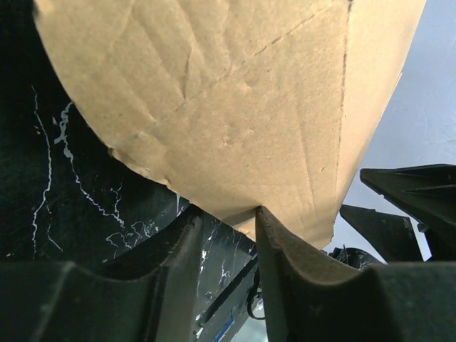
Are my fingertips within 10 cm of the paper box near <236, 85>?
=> Yes.
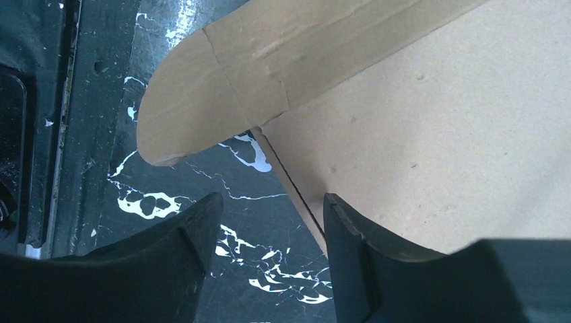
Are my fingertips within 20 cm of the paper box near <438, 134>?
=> Yes.
